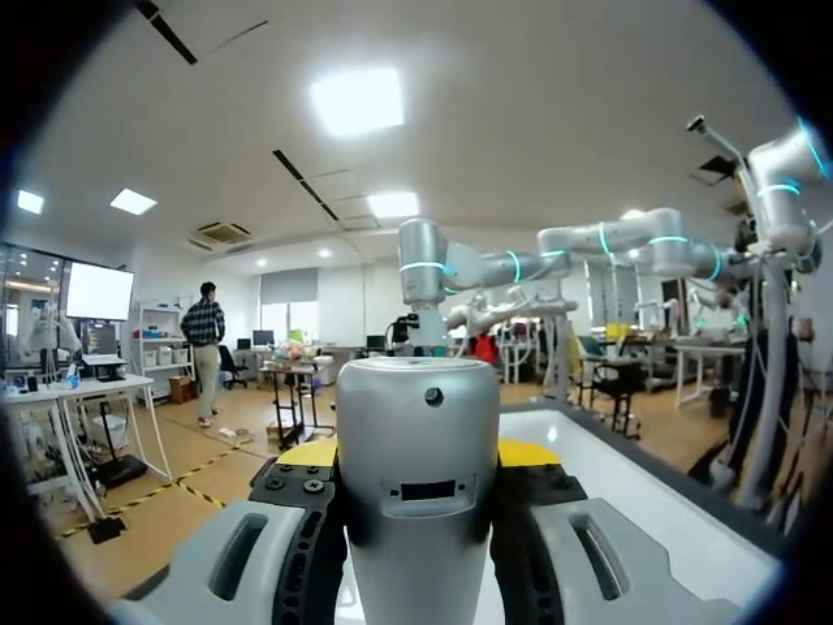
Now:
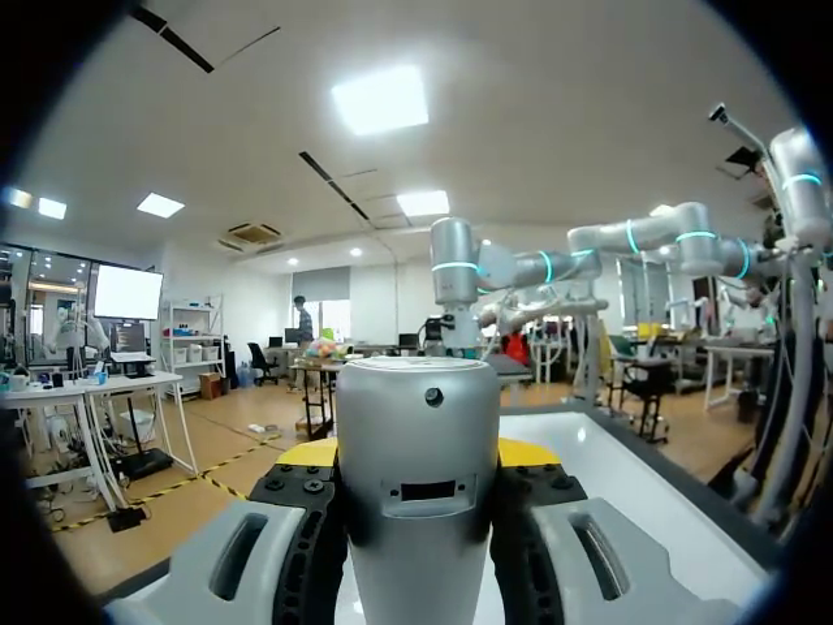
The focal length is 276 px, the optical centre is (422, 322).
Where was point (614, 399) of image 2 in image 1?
[585, 397]
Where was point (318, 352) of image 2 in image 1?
[287, 354]
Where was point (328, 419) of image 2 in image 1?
[299, 423]
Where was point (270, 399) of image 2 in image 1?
[239, 402]
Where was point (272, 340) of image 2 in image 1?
[241, 342]
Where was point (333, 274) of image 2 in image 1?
[302, 275]
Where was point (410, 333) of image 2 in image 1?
[378, 335]
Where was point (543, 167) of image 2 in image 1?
[515, 171]
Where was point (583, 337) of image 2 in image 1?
[552, 338]
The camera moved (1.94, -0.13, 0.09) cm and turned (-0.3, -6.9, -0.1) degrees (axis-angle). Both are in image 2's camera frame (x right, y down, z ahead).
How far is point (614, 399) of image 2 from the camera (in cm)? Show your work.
In image 1: (585, 397)
Lens distortion: too large to triangulate
Depth by eye: about 255.0 cm
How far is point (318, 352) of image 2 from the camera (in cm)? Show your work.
In image 1: (287, 354)
Lens distortion: too large to triangulate
Depth by eye: about 225.5 cm
